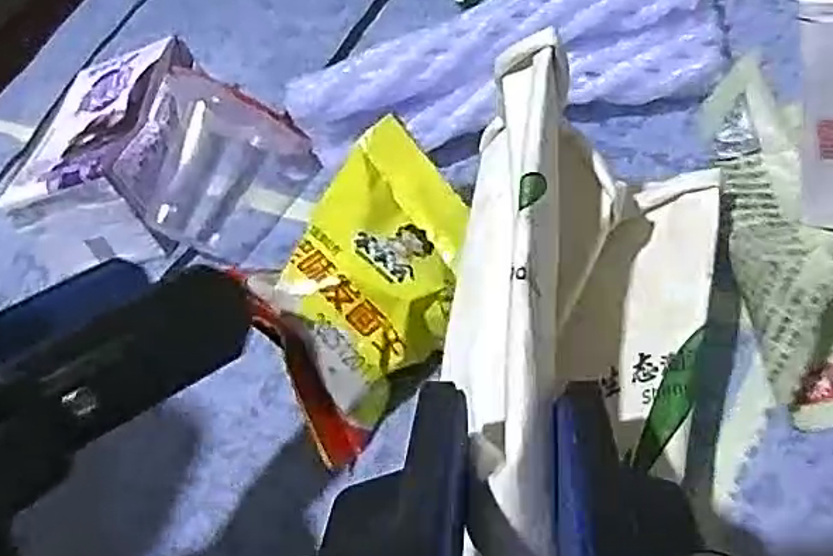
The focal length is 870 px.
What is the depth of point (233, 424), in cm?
19.6
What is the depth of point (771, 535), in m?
0.131
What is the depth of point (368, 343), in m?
0.170
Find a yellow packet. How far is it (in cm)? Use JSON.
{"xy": [368, 274], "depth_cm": 17.2}
